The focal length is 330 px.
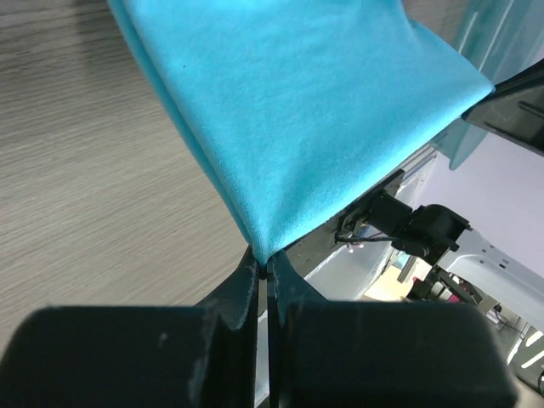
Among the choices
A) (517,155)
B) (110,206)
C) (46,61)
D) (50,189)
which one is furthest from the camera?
(517,155)

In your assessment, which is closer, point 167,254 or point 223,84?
point 223,84

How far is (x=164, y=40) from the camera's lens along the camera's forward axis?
0.472 feet

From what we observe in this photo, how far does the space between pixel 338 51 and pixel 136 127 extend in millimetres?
123

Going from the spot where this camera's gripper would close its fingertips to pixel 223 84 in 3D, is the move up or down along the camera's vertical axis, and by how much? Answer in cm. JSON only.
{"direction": "up", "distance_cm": 7.2}

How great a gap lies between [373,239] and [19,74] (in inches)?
18.72

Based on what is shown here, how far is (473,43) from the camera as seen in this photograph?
0.511 meters

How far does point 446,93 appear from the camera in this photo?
202 millimetres

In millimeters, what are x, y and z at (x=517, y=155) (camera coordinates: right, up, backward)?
(492, 102, -664)

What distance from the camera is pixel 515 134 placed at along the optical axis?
0.796ft

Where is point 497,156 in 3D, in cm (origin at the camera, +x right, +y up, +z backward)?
(47.1, 10.3, -69.2)

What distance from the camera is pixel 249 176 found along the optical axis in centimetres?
13.4

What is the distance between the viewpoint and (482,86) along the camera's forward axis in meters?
0.218

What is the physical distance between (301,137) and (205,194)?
0.432ft

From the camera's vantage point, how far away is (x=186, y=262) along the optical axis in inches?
11.57

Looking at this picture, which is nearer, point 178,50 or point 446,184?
point 178,50

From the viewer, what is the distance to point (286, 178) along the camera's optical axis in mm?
142

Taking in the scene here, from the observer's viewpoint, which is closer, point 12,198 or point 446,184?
point 12,198

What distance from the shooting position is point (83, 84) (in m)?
0.159

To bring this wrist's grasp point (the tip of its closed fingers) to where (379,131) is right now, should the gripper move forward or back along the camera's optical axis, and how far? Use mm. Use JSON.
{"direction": "forward", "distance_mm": 23}

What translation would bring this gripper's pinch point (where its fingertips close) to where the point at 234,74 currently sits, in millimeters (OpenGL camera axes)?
(-14, 78, -3)

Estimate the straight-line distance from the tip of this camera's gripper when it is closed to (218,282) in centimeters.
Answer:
22.0

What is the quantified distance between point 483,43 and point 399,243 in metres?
0.333

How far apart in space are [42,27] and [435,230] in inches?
20.09

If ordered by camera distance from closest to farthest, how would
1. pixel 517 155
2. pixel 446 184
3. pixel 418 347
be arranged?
pixel 418 347 < pixel 517 155 < pixel 446 184

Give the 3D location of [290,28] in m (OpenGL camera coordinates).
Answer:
(0.009, 0.095, -0.178)

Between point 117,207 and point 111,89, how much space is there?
0.245 ft
